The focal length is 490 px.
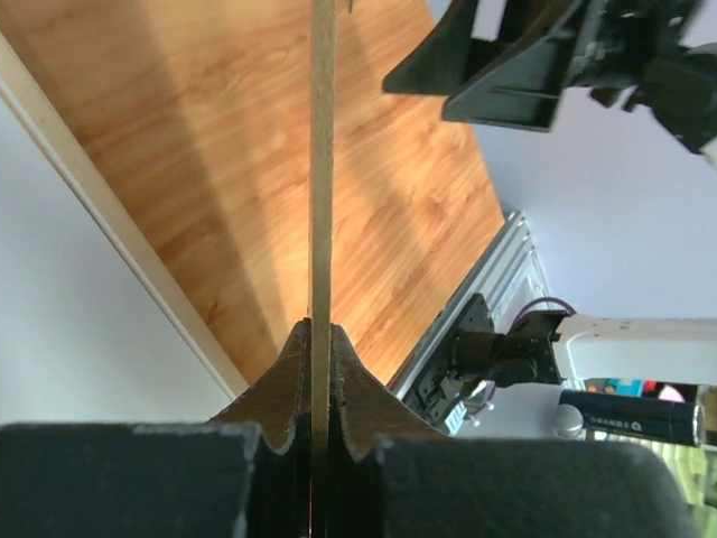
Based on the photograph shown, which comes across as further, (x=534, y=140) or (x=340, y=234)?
(x=534, y=140)

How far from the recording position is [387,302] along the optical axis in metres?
0.569

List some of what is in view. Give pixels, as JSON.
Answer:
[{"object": "board", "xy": [323, 168]}]

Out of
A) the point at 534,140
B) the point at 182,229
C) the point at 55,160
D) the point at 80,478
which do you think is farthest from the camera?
the point at 534,140

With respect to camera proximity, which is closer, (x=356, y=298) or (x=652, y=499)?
(x=652, y=499)

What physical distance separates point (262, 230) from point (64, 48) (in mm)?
204

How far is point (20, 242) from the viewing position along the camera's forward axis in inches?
11.65

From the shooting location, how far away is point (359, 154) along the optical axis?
0.546m

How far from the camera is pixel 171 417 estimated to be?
36.6 cm

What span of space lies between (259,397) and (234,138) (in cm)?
37.6

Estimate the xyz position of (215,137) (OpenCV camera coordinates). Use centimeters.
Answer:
(-12.3, -11.3, 40.8)

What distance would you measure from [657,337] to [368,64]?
1.382 feet

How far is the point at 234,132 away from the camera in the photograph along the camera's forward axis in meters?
0.423

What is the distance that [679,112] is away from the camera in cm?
38.3

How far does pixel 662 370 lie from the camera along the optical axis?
492mm

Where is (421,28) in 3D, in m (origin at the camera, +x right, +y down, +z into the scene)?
(0.083, -0.320, 0.652)

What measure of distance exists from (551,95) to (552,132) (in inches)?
17.50

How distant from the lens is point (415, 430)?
7.3 cm
